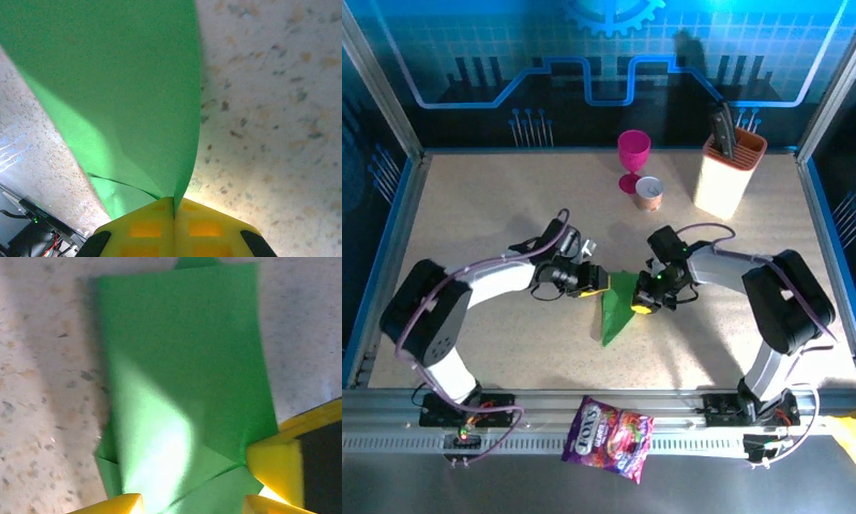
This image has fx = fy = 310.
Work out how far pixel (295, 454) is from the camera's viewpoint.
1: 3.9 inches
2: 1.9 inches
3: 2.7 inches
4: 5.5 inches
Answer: 4
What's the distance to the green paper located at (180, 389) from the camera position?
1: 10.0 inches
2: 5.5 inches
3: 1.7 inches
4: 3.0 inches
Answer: 2
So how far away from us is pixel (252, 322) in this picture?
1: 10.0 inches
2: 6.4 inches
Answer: 2
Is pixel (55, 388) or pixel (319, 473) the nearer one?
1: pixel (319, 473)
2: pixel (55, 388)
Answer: 2
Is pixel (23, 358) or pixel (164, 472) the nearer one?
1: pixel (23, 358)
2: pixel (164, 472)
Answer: 1
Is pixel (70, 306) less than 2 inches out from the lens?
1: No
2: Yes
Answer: 1
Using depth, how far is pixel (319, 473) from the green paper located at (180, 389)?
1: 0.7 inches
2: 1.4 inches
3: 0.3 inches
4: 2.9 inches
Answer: 4
